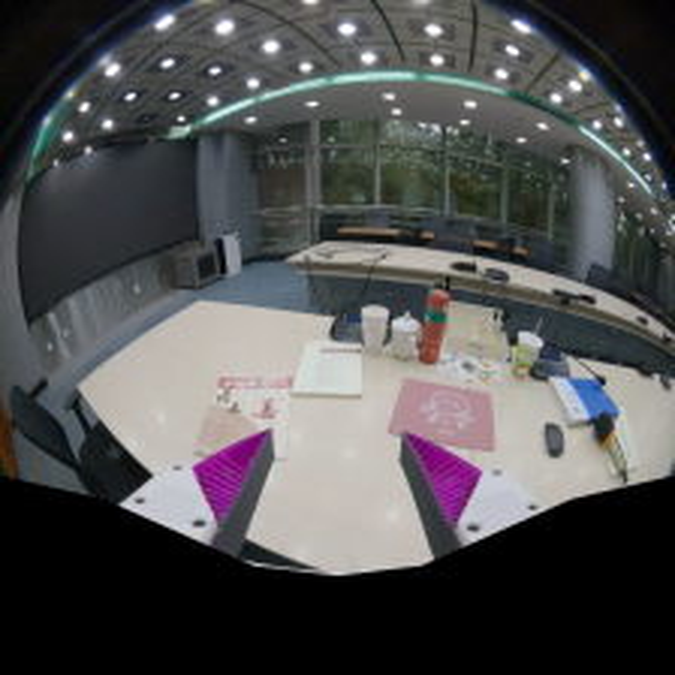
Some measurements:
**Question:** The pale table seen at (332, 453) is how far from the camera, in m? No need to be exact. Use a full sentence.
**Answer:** Seen from the camera, the pale table seen at (332, 453) lies at a depth of 0.51 metres.

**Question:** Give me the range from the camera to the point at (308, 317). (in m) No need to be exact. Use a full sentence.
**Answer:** The z-distance from the camera to the point at (308, 317) is 1.08 metres.

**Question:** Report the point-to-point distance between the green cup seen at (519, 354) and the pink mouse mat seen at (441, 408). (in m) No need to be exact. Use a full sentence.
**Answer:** The actual distance between the green cup seen at (519, 354) and the pink mouse mat seen at (441, 408) is close to 0.31 metres.

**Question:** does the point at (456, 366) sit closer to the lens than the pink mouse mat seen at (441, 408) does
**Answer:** Nope

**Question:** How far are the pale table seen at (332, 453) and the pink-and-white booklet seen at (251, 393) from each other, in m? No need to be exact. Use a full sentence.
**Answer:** The direct distance between the pale table seen at (332, 453) and the pink-and-white booklet seen at (251, 393) works out to 0.29 metres.

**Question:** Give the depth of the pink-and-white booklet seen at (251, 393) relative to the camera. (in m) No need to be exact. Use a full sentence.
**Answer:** The camera's distance to the pink-and-white booklet seen at (251, 393) comes out to 0.67 metres.

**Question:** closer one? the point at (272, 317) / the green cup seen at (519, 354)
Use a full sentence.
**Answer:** Measured from the camera, the closer of the point at (272, 317) and the green cup seen at (519, 354) is the green cup seen at (519, 354).

